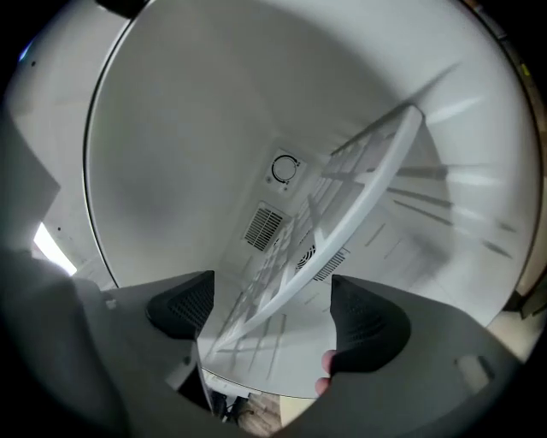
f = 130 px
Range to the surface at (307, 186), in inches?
Around 8.3 in.
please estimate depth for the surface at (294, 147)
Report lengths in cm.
I'd estimate 19.4 cm.
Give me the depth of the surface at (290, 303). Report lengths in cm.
30.2 cm from the camera.
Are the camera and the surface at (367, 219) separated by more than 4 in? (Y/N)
Y
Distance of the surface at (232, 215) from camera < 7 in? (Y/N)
N
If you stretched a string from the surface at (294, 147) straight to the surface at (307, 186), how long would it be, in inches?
Somewhere around 2.6 in.
